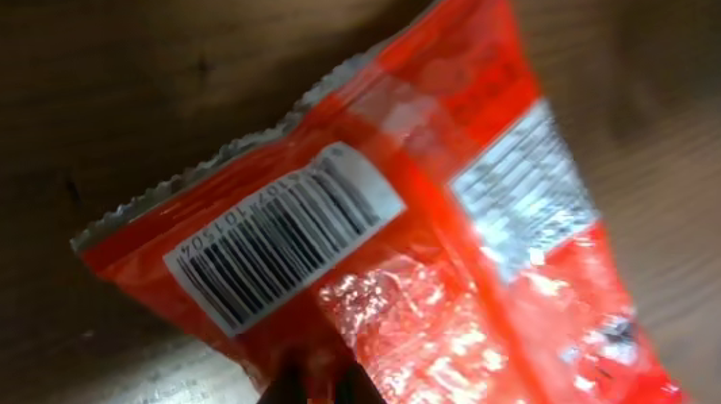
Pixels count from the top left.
- true width of the small barcode at (267, 249) (centimeters): 2.0
- distance from the small barcode at (267, 249) to the red snack bag at (382, 235) (centimeters): 2.3
- length estimate for the small barcode at (267, 249) (centimeters): 4.3
- the red snack bag camera depth (centimeters): 8.6
- the small barcode at (267, 249) depth from viewpoint (centimeters): 8.3
